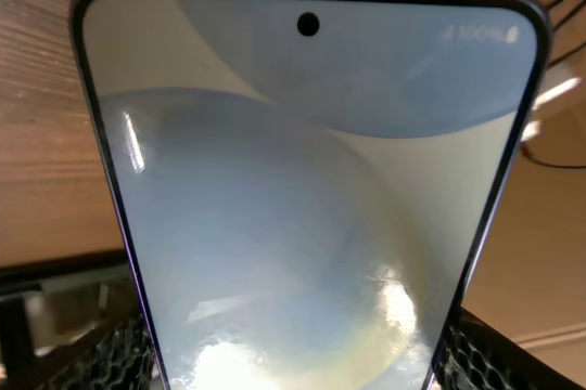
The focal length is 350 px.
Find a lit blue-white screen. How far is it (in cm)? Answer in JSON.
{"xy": [314, 195], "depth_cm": 7.1}
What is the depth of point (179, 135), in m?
0.066
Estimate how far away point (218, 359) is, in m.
0.090
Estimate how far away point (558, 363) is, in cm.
76.5
